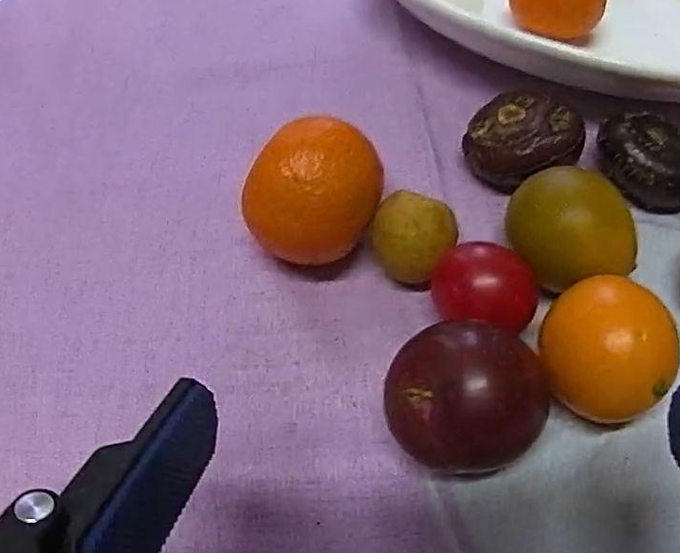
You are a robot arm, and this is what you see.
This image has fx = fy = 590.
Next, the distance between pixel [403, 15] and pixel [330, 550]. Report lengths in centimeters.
23.6 centimetres
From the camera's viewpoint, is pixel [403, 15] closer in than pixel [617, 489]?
No
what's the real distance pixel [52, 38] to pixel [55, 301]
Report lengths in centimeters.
18.3 centimetres
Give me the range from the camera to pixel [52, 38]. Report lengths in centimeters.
28.4 centimetres
